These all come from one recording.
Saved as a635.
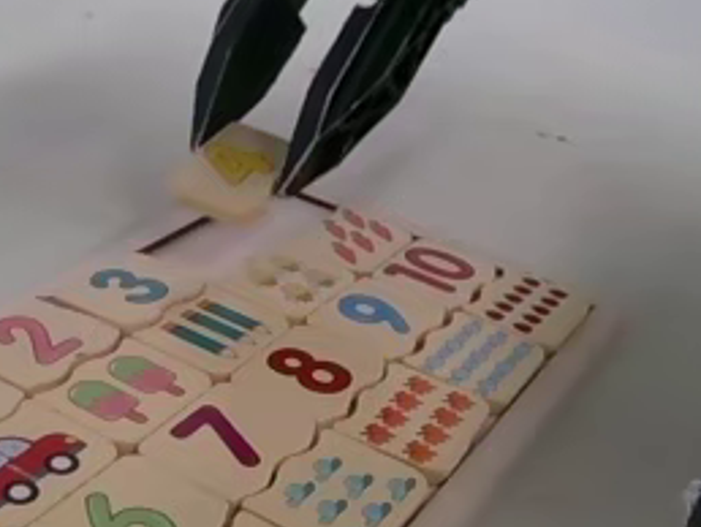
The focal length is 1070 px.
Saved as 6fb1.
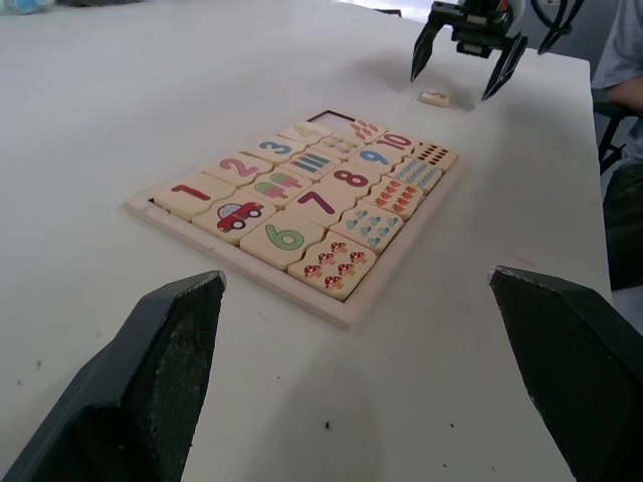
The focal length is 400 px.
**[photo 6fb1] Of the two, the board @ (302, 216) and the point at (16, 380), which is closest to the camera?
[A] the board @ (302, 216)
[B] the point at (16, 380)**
[B]

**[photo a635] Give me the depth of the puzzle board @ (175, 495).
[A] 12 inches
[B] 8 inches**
[B]

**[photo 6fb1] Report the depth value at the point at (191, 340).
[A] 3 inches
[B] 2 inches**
[A]

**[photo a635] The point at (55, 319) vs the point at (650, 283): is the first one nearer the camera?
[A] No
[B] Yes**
[B]

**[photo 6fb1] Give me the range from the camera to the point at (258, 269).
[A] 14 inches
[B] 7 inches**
[B]

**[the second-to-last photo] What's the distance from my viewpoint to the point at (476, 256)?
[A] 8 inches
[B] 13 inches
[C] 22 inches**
[B]

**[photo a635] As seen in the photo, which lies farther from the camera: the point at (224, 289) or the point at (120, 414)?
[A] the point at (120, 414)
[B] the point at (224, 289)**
[B]

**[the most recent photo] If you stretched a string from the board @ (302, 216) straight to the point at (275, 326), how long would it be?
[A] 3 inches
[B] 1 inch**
[A]

